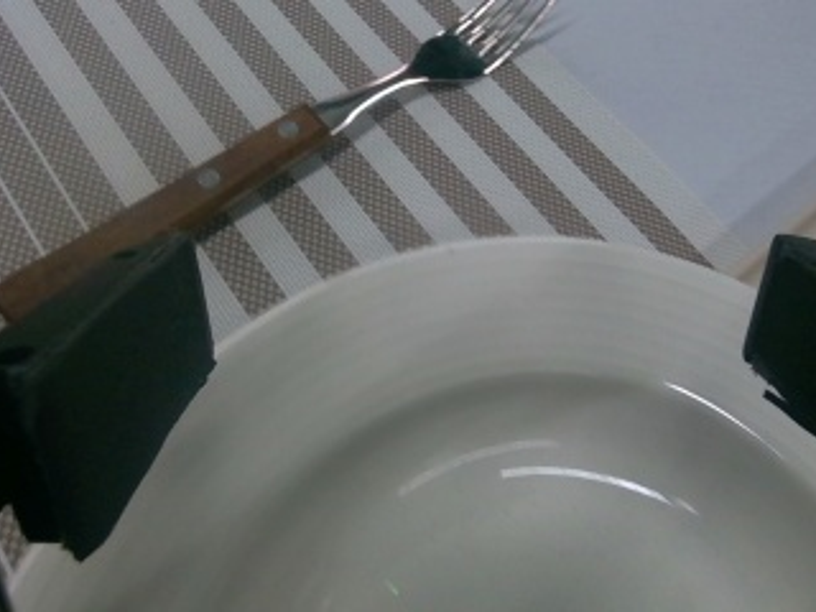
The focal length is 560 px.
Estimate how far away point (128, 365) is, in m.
0.069
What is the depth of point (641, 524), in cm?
13.3
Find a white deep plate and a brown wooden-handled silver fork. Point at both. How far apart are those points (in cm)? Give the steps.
White deep plate: at (483, 437), depth ≈ 13.0 cm
Brown wooden-handled silver fork: at (475, 44), depth ≈ 19.3 cm
Gap across the image ≈ 12.2 cm
Depth gap = 19.3 - 13.0 = 6.3 cm
Straight-line distance = √(gap across the image² + depth gap²) = √(12.2² + 6.3²) = 13.7 cm
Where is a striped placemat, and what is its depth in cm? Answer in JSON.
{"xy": [72, 98], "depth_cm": 17.4}
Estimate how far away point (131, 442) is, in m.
0.069
